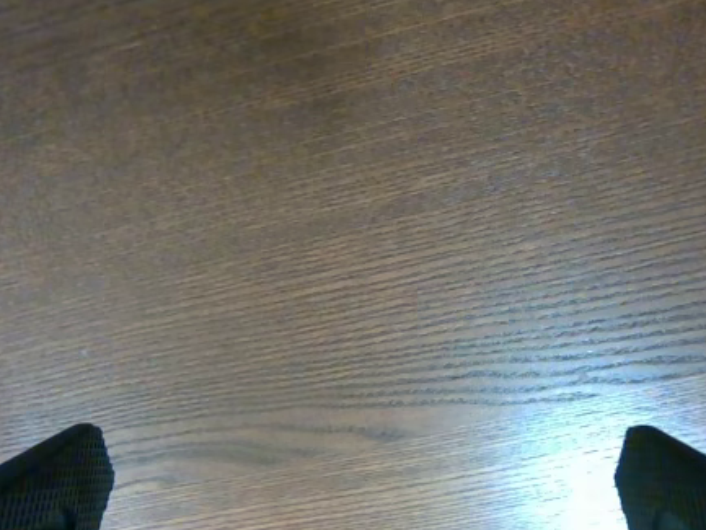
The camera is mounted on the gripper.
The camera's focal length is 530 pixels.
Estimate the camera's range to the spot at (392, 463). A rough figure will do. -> approximately 21 centimeters
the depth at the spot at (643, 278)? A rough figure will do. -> approximately 19 centimeters
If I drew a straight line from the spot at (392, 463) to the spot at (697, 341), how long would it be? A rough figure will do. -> approximately 13 centimeters
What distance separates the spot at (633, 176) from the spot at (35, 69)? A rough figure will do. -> approximately 22 centimeters
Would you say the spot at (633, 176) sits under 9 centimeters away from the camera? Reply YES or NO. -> NO
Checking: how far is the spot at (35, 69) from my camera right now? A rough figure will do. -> approximately 20 centimeters
